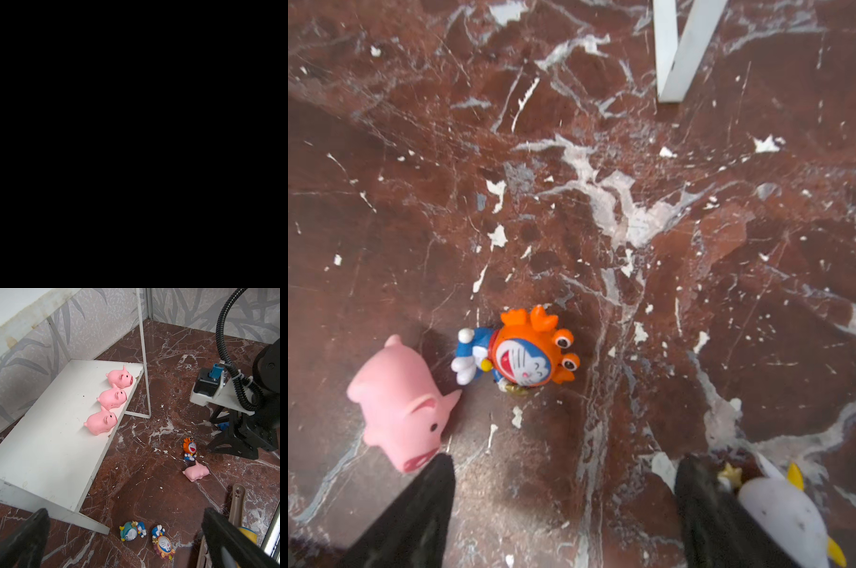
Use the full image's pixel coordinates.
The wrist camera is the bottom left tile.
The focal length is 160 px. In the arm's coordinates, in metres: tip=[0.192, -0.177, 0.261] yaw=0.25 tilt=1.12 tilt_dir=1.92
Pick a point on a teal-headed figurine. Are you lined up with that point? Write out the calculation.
Teal-headed figurine: at (131, 531)
Where the gripper would land if it went straight down: (151, 542)
Offset right in the image ≈ -0.034 m
Offset up in the image ≈ 0.016 m
Image right, in the arm's axes = (cos(yaw), sin(yaw)) = (cos(0.25), sin(0.25)) = (0.969, 0.247)
Image up, in the arm's axes = (-sin(yaw), cos(yaw)) = (-0.247, 0.969)
Move = offset right × image right + offset up × image up = -0.034 × (0.969, 0.247) + 0.016 × (-0.247, 0.969) = (-0.037, 0.007) m
New position = tip + move = (0.192, -0.177) + (-0.037, 0.007) = (0.155, -0.170) m
Distance to move = √((-0.037)² + 0.007²) = 0.038 m
Lined up (within 0.02 m)? 0.038 ≥ 0.02, so no
